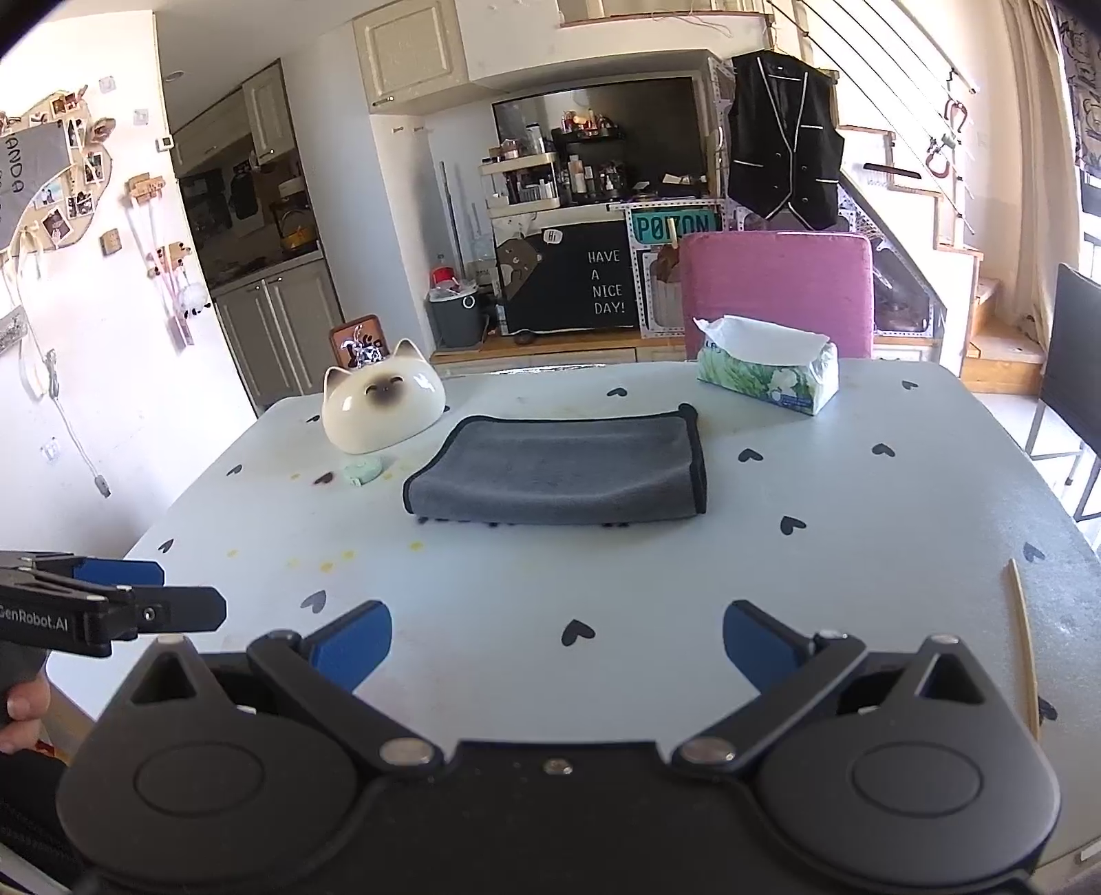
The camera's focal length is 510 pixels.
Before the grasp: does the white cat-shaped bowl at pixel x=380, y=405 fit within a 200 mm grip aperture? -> Yes.
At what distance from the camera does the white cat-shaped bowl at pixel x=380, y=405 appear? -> ~617 mm.
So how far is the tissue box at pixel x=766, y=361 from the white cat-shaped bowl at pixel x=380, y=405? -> ~471 mm.
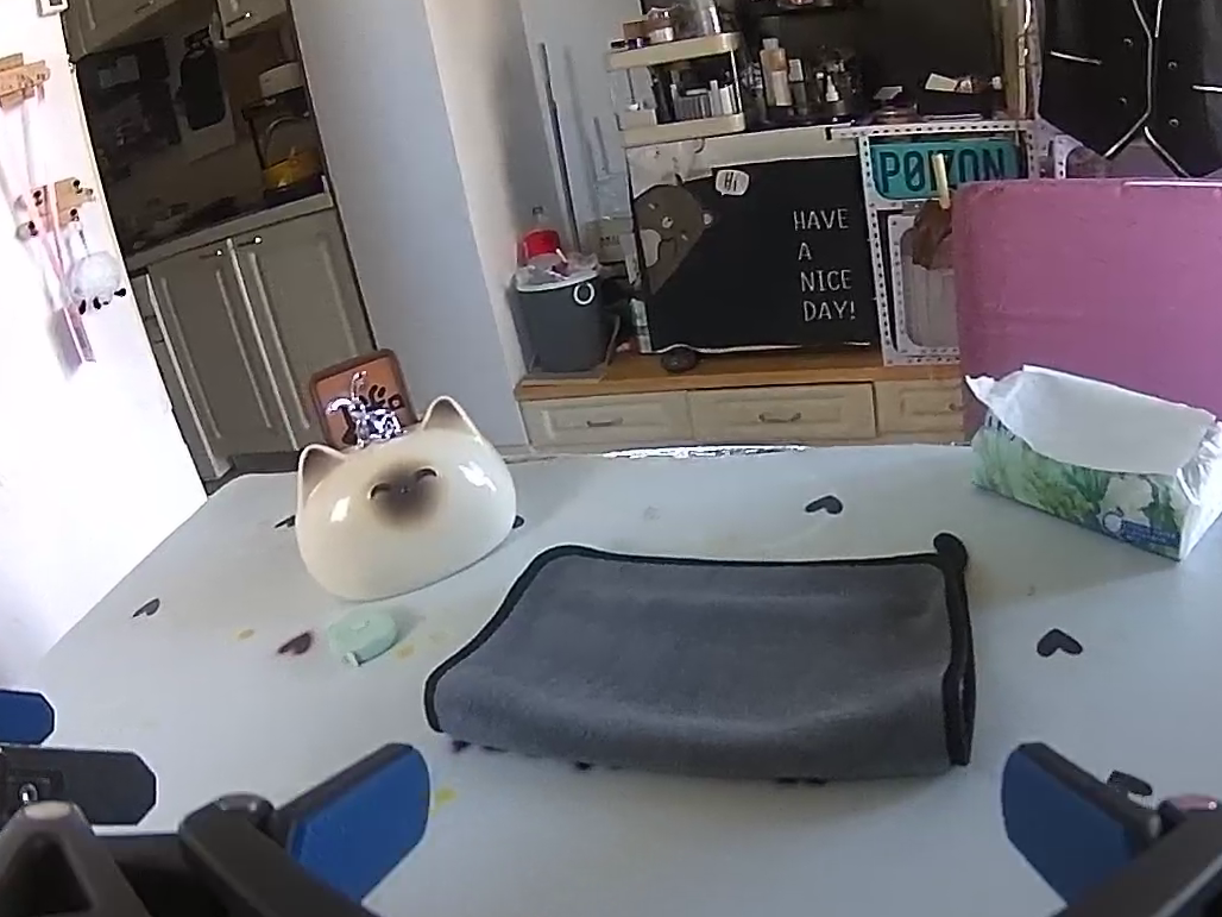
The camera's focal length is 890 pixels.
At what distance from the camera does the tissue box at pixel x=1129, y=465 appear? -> ~500 mm.
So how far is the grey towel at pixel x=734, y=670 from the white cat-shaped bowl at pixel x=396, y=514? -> ~275 mm.
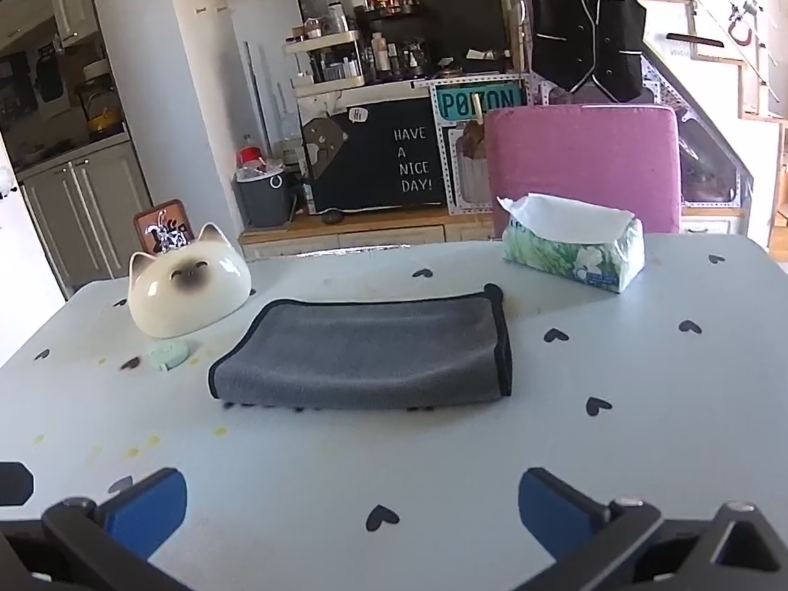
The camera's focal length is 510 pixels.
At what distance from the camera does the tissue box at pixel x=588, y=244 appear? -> ~525 mm.
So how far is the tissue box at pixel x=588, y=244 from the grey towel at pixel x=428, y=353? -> ~226 mm.
